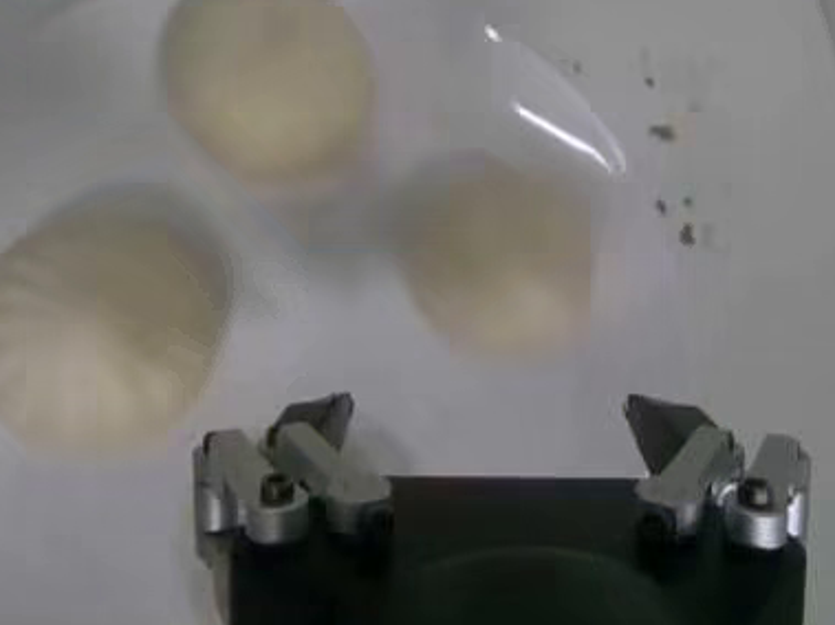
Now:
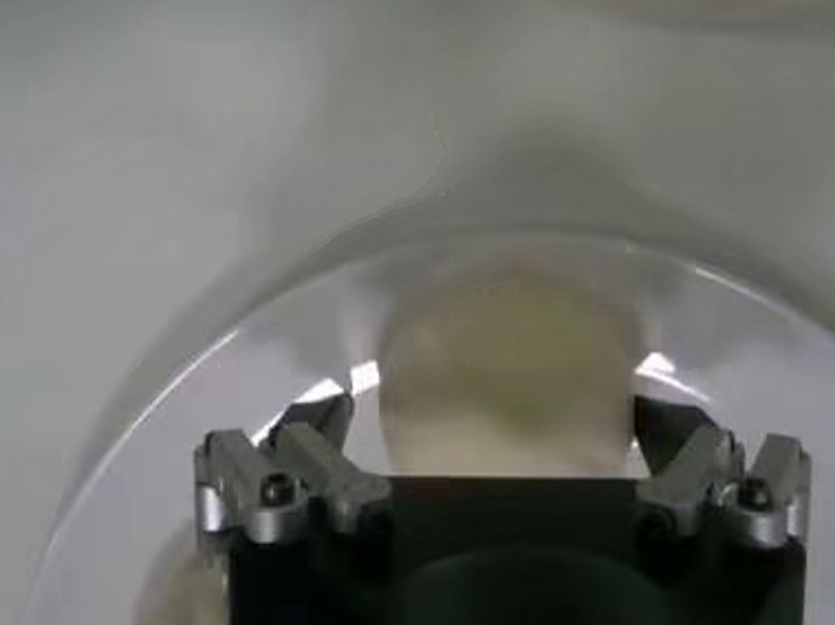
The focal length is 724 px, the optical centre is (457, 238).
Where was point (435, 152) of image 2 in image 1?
out of view
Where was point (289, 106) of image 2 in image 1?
out of view
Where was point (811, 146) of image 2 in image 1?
out of view
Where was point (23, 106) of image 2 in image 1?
out of view
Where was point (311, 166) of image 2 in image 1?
out of view
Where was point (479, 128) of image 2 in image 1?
out of view
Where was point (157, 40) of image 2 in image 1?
out of view
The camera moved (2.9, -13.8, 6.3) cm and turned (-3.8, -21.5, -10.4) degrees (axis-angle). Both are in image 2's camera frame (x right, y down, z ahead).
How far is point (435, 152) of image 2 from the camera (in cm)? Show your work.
In image 1: out of view, so can't triangulate
Depth by eye ≈ 25.9 cm
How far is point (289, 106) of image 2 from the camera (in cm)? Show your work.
In image 1: out of view, so can't triangulate
Depth by eye ≈ 26.2 cm
